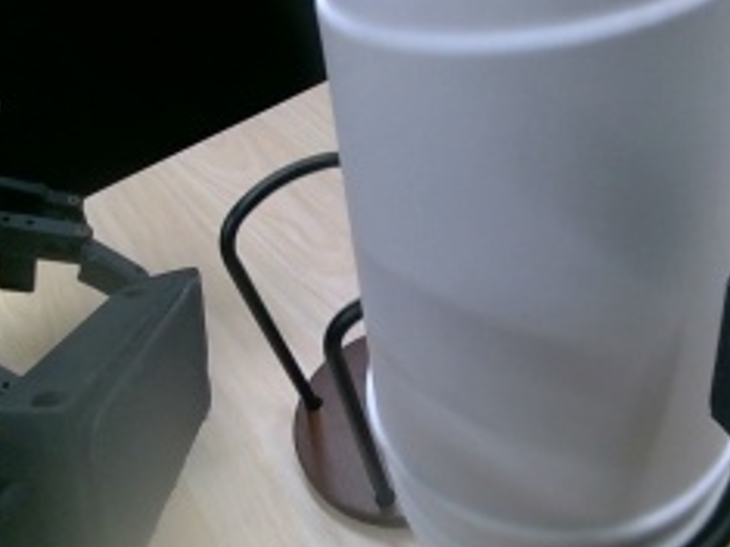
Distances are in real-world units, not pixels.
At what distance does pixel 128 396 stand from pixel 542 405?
7.2 centimetres

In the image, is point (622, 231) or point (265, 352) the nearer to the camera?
point (622, 231)

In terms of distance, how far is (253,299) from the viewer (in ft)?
0.92

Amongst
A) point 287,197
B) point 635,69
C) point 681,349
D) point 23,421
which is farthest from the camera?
point 287,197

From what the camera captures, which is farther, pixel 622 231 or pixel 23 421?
pixel 622 231

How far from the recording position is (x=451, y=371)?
12.1 centimetres

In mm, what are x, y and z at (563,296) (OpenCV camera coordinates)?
(31, 4, 105)

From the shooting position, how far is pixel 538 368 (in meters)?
0.11

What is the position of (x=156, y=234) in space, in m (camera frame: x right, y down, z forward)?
(-0.148, -0.028, 0.489)

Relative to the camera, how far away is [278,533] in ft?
0.99

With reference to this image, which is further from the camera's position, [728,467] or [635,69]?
[728,467]

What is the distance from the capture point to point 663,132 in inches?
3.66

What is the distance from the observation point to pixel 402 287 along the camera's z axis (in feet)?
0.39

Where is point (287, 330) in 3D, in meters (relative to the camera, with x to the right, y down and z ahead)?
(-0.044, 0.033, 0.393)

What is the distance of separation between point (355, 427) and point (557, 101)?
0.18 metres

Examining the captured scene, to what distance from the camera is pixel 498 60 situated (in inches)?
3.40

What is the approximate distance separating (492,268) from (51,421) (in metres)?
0.07

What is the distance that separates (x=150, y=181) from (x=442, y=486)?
0.46 metres

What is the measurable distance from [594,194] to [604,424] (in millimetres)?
46

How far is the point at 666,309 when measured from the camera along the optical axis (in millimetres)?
95

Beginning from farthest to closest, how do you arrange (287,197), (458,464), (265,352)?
1. (287,197)
2. (265,352)
3. (458,464)

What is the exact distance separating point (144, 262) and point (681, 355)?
1.357 ft

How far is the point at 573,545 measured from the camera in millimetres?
136
